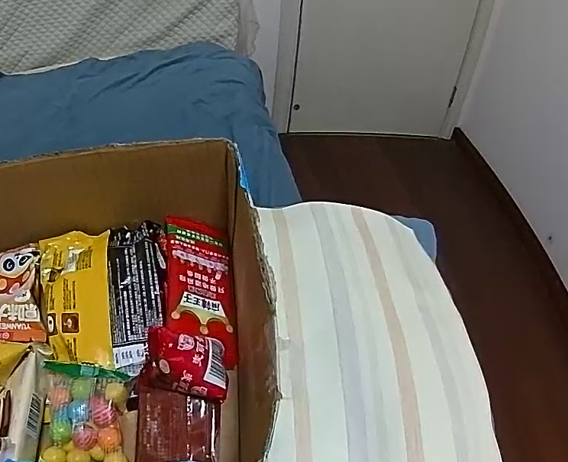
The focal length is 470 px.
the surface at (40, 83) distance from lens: 1.4 m
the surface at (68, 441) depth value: 0.3 m
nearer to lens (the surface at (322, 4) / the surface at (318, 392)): The surface at (318, 392)
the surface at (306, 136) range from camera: 2.2 m
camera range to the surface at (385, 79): 2.1 m
